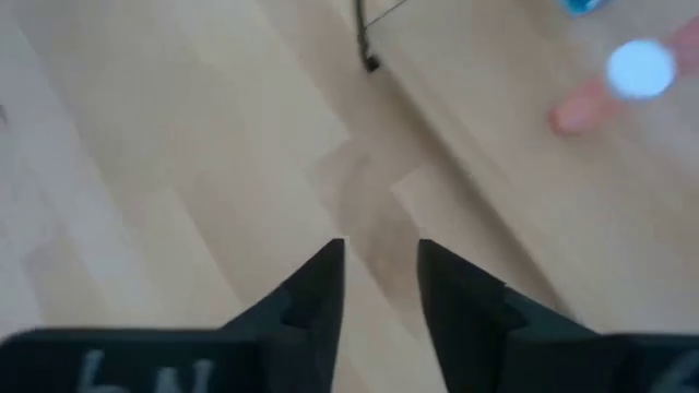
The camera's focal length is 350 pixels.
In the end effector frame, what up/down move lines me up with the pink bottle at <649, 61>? up 57 millimetres
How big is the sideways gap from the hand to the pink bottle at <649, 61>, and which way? right 122 millimetres
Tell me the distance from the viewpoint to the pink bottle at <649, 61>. 154 millimetres
